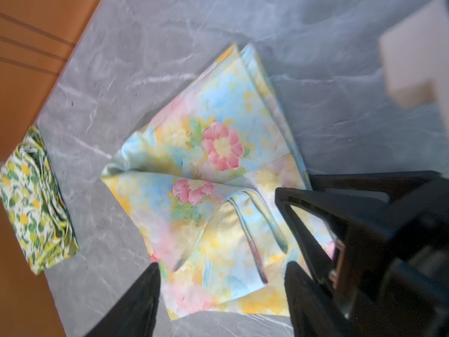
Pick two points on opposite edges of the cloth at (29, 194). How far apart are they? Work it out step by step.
Real size ≈ 21.8 cm
Opposite edges: (14, 150), (54, 264)
Size in pixels = √((54 - 14)² + (264 - 150)²) = 121 px
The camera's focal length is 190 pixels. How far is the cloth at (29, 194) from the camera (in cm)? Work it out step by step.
Depth = focal length · real size / size in pixels = 190 · 21.8 / 121 = 34.2 cm
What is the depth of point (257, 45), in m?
0.183
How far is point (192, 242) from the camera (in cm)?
19.2
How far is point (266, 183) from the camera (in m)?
0.178
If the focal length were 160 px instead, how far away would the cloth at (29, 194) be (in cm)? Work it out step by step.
Depth = focal length · real size / size in pixels = 160 · 21.8 / 121 = 28.8 cm
